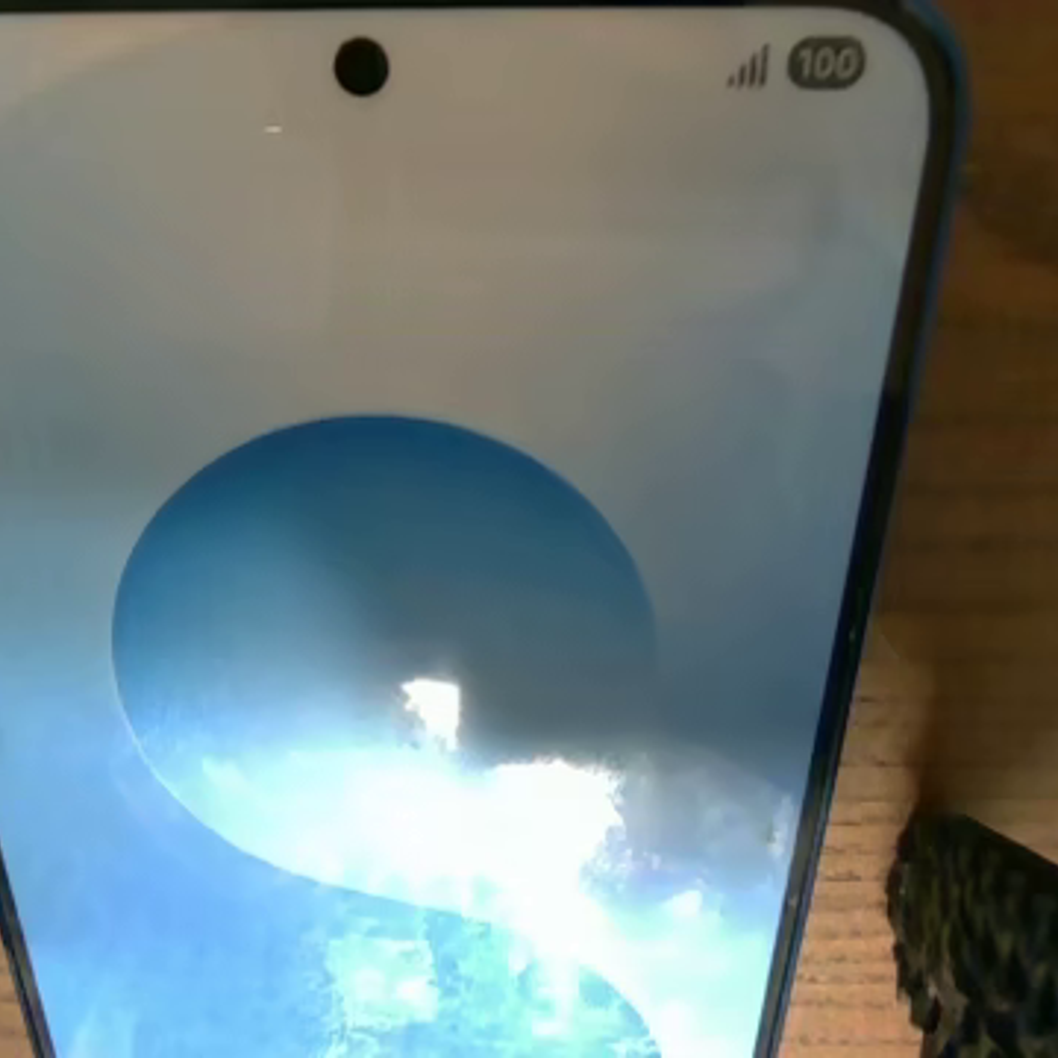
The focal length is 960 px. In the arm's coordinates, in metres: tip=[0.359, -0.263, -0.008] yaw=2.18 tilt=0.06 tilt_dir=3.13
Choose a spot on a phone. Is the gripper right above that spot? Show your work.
Phone: at (383, 312)
Going straight down, the gripper lands at: (435, 868)
Offset right in the image ≈ -0.004 m
Offset up in the image ≈ 0.056 m
Image right, in the arm's axes = (cos(yaw), sin(yaw)) = (cos(2.18), sin(2.18)) = (-0.572, 0.820)
Image up, in the arm's axes = (-sin(yaw), cos(yaw)) = (-0.820, -0.572)
Move = offset right * image right + offset up * image up = -0.004 * (-0.572, 0.820) + 0.056 * (-0.820, -0.572) = (-0.044, -0.035) m
New position = tip + move = (0.359, -0.263) + (-0.044, -0.035) = (0.315, -0.298) m
Length of the move = sqrt((-0.044)^2 + (-0.035)^2) = 0.056 m
Lined up (within 0.02 m)? 0.056 >= 0.02, so no
